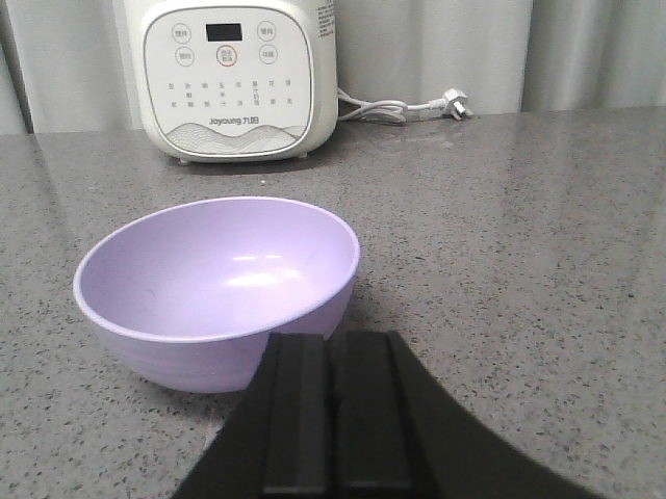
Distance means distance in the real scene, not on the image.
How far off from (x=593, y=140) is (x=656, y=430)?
16.54 inches

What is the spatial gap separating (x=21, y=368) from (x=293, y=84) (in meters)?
0.311

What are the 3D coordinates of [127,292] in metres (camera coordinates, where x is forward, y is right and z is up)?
(0.265, -0.104, -0.030)

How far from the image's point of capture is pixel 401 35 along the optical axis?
25.25 inches

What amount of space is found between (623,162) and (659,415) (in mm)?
345

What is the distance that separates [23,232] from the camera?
410mm

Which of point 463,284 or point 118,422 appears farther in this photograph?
point 463,284

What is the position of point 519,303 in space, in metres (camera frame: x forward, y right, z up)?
(0.307, 0.112, -0.041)

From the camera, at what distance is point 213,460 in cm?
7.1

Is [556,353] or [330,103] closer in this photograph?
[556,353]

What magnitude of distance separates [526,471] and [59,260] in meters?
0.373

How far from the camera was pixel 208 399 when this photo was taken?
0.244 meters

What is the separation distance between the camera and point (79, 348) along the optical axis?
0.924ft

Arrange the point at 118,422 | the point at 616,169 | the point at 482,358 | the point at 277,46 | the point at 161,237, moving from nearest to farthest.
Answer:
the point at 118,422
the point at 482,358
the point at 161,237
the point at 277,46
the point at 616,169

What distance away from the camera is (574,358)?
0.264m

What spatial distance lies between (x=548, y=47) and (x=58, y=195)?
23.51 inches

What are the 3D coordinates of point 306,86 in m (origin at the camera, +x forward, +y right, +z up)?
(0.469, -0.023, 0.134)

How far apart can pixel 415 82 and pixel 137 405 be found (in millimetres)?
544

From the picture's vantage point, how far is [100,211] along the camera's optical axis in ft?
1.449

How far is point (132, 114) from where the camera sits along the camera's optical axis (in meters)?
0.665

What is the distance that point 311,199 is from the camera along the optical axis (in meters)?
0.452

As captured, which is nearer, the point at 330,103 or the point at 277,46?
the point at 277,46

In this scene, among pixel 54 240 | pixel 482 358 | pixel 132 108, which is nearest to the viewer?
pixel 482 358
